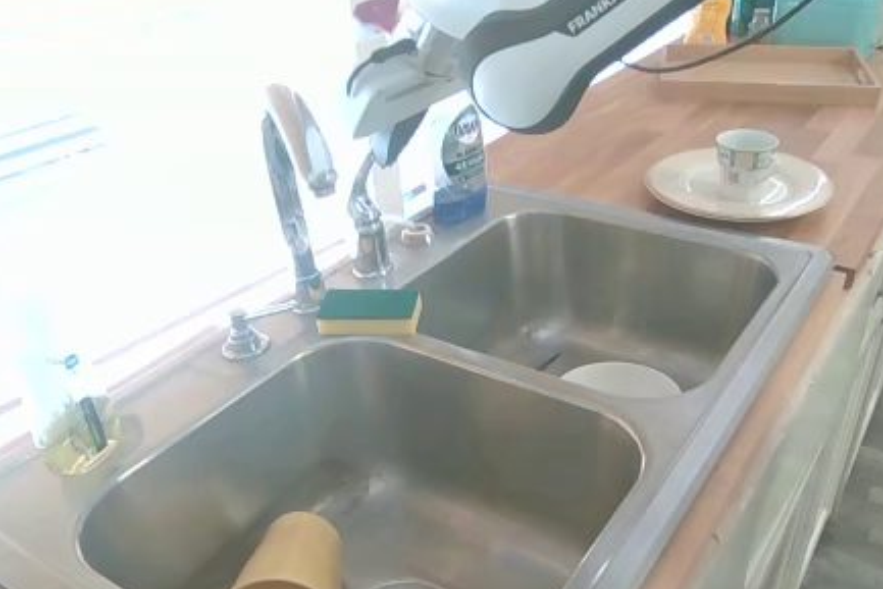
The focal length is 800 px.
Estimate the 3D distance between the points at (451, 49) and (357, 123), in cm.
10.7
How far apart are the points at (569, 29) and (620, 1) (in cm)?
4.1
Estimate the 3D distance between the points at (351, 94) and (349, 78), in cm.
2.0
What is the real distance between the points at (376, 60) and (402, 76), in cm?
3.5
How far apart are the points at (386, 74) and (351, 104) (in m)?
0.04
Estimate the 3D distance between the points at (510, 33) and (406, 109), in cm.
21.5
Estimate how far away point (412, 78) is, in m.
0.73
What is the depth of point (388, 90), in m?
0.71
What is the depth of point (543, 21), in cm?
56.9
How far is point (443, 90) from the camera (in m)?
0.80
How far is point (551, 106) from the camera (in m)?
0.61
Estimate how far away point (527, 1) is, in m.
0.61
